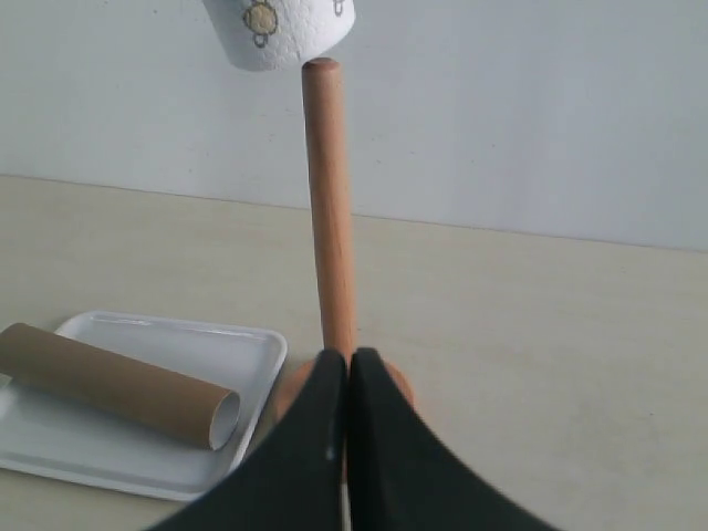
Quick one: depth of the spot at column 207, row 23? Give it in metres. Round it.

0.72 metres

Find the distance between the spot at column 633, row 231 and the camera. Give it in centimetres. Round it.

69 centimetres

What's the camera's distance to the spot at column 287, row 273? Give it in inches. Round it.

27 inches

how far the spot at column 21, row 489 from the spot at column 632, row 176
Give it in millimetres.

700 millimetres

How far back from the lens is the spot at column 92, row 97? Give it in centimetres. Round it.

84 centimetres

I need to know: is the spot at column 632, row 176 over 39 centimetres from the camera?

yep

